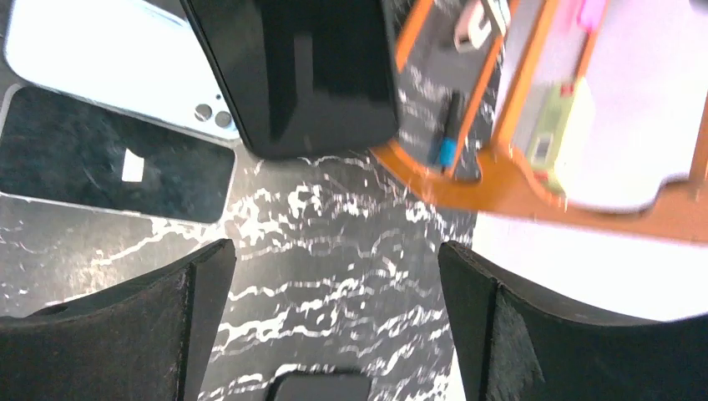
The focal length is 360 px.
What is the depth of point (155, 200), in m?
0.277
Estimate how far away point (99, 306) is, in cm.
7.8
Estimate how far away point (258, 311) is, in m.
0.356
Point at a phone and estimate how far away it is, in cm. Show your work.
Location: (94, 159)
Edges: (106, 210), (121, 114)
Size in the image = sqrt((121 - 106)^2 + (210 - 114)^2) = 97 px
Real size: about 6.9 cm
Depth = focal length * real size / size in the image = 360 * 6.9 / 97 = 25.6 cm
